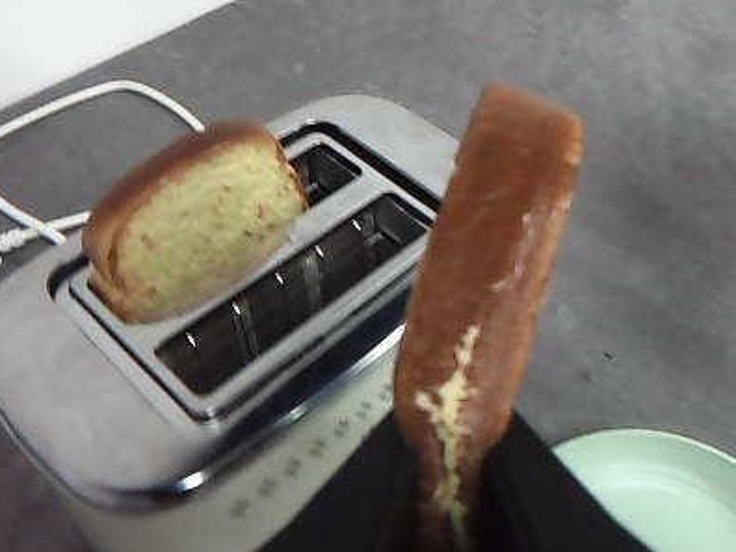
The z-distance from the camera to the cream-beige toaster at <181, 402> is 361 millimeters.
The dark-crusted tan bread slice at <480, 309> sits 95 millimeters from the camera.
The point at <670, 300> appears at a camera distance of 612 millimeters.
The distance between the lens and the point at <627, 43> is 813 millimeters.
